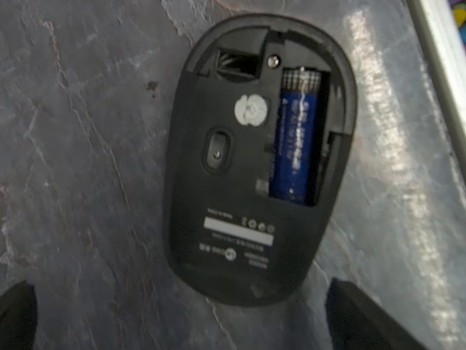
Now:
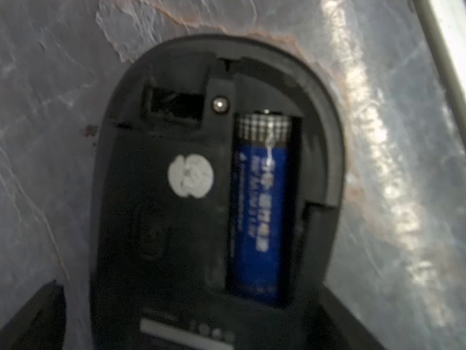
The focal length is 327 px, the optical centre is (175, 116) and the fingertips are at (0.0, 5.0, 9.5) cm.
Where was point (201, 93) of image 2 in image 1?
[259, 54]
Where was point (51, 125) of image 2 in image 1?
[121, 80]
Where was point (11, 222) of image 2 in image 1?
[85, 153]
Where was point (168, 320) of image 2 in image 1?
[225, 217]
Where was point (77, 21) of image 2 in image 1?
[146, 3]
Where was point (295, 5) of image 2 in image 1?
out of view
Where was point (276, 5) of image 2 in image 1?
out of view
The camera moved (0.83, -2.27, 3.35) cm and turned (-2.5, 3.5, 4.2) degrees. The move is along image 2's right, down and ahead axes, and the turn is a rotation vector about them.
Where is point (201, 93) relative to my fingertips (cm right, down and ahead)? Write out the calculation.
Match in image 1: (259, 54)
Lens distortion: small
With the camera's turn undone = (259, 54) rotated by (2.5, -3.5, -4.2) degrees = (233, 35)
Parallax in y = 35 - 93 = -58 px
Pixels from centre = 35 - 116 = -81 px
Depth = (focal length * move down - pixels from centre * move ahead) / parallax = (327 * (-2.27) - (-81) * 3.35) / (-58) = (-742.29 - (-271.35)) / (-58) = -470.94 / (-58) = 8.1 cm
Right of the camera = (x - centre x) * depth / focal length = (201 - 175) * 8.1 / 327 = 0.6 cm
Down from the camera = (y - centre y) * depth / focal length = (93 - 116) * 8.1 / 327 = -0.6 cm
From the fingertips = (right, down, depth) - fingertips = (0.6, -0.6, 8.1) - (0.0, 5.0, 9.5) = (0.6, -5.6, -1.4) cm
Between the fingers? no
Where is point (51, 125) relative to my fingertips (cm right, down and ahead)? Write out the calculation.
Match in image 1: (121, 80)
Lens distortion: small
With the camera's turn undone = (121, 80) rotated by (2.5, -3.5, -4.2) degrees = (97, 70)
Parallax in y = 70 - 125 = -55 px
Pixels from centre = 70 - 116 = -46 px
Depth = (focal length * move down - pixels from centre * move ahead) / parallax = (327 * (-2.27) - (-46) * 3.35) / (-55) = (-742.29 - (-154.1)) / (-55) = -588.19 / (-55) = 10.7 cm
Right of the camera = (x - centre x) * depth / focal length = (51 - 175) * 10.7 / 327 = -4.1 cm
Down from the camera = (y - centre y) * depth / focal length = (125 - 116) * 10.7 / 327 = 0.3 cm
From the fingertips = (right, down, depth) - fingertips = (-4.1, 0.3, 10.7) - (0.0, 5.0, 9.5) = (-4.1, -4.7, 1.2) cm
Between the fingers? no
